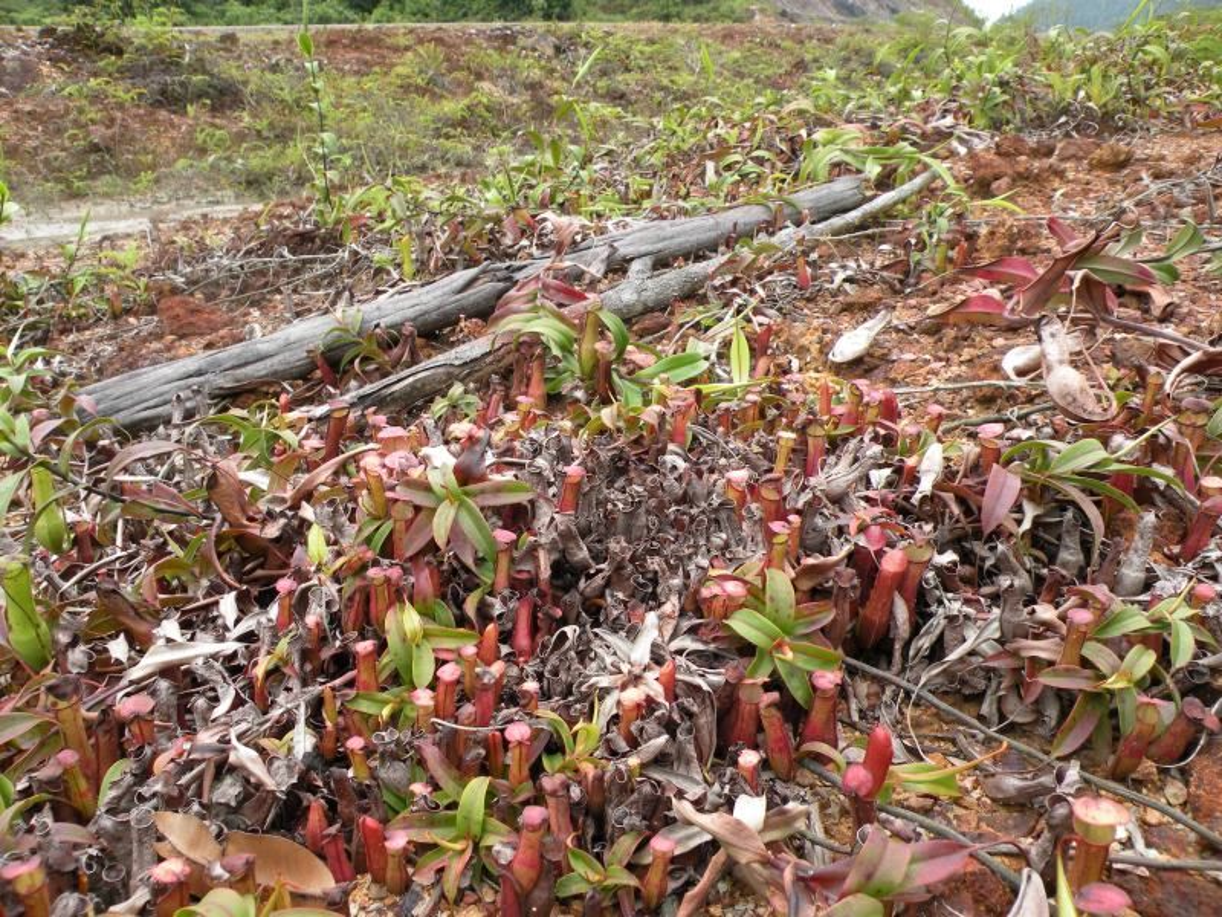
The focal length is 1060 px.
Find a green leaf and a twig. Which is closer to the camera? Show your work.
Green leaf: pixel (48, 512), depth ≈ 129.2 cm
Twig: pixel (931, 829), depth ≈ 98.8 cm
Depths: 98.8 < 129.2
Closer: twig
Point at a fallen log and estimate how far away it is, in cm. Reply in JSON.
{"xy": [439, 304], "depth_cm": 199.2}
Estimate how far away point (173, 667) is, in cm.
115.3
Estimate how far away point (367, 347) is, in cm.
186.4
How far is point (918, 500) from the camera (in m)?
1.246
